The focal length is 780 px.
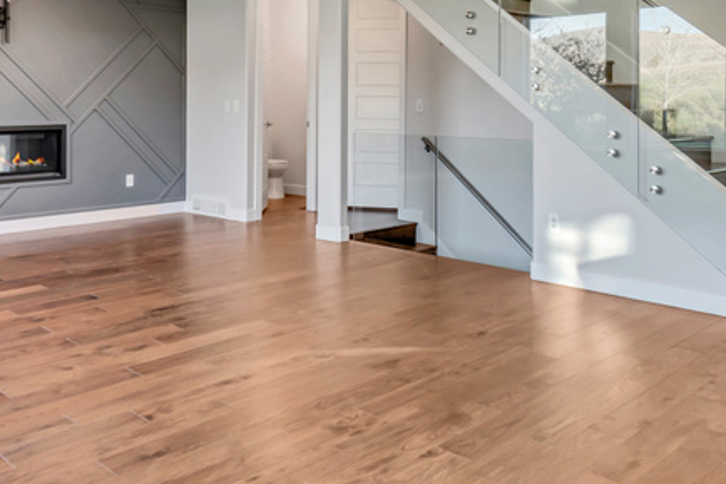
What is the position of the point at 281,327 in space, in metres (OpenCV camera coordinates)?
(-0.42, 0.42, 4.17)

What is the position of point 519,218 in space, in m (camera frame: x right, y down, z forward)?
(1.11, -0.19, 5.61)

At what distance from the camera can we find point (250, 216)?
24.5 ft

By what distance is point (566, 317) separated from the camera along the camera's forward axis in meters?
4.38

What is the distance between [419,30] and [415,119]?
0.83m

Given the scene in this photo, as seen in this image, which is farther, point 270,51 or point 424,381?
point 270,51

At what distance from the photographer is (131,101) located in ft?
24.8

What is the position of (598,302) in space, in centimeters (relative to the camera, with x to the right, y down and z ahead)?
(137, 33, 471)

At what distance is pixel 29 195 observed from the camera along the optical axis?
6.98m

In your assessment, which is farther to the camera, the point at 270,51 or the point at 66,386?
the point at 270,51

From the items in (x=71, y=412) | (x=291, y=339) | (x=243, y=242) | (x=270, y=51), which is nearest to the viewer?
(x=71, y=412)

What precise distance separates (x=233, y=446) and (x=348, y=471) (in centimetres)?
44

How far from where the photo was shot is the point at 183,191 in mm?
8128

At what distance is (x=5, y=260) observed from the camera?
5.76m

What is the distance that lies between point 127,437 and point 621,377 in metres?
2.02

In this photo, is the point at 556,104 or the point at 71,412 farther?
the point at 556,104

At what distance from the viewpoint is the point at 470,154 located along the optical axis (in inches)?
234

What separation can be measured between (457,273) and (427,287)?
47cm

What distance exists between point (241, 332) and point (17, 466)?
1497mm

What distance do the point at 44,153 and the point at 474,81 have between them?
13.1ft

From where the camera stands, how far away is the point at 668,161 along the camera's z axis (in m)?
4.53

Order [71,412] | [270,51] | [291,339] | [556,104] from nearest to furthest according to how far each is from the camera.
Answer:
1. [71,412]
2. [291,339]
3. [556,104]
4. [270,51]

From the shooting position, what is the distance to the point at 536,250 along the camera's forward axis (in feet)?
17.1
